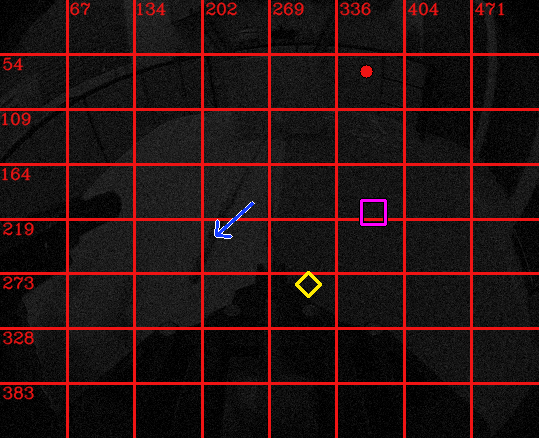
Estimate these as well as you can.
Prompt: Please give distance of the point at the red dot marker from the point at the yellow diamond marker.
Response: 1843 mm

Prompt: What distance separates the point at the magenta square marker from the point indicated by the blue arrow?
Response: 135 mm

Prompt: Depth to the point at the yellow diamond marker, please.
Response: 125 mm

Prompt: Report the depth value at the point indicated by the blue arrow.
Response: 160 mm

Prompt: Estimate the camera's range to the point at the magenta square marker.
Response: 166 mm

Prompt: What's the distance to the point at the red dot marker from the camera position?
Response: 1234 mm

